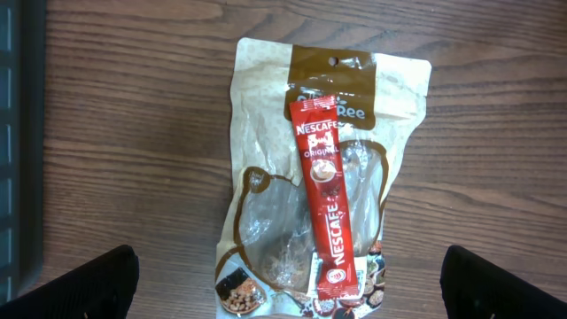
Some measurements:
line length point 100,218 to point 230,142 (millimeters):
133
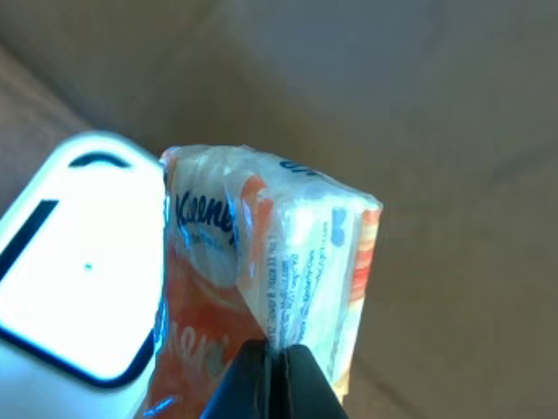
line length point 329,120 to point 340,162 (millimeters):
25
